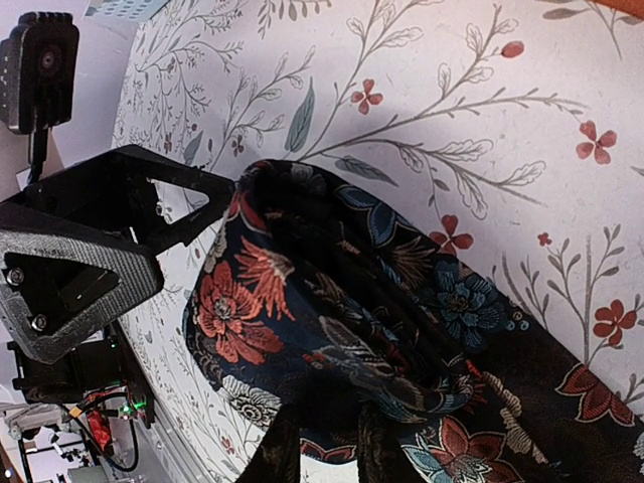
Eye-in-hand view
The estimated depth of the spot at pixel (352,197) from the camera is twelve centimetres.
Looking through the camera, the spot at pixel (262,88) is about seventeen centimetres away.
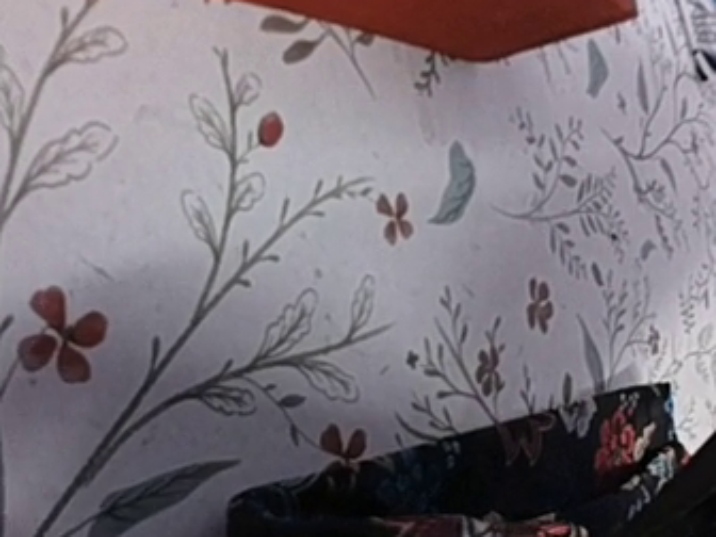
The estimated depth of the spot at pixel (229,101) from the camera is thirteen centimetres.
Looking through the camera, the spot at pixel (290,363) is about thirteen centimetres away.
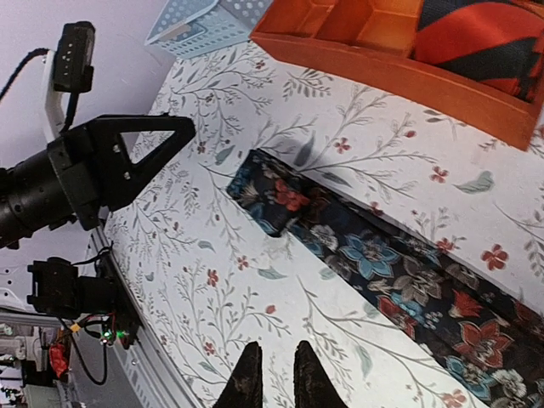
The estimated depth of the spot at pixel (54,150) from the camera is fourteen centimetres.
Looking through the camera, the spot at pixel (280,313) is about twenty-three centimetres away.
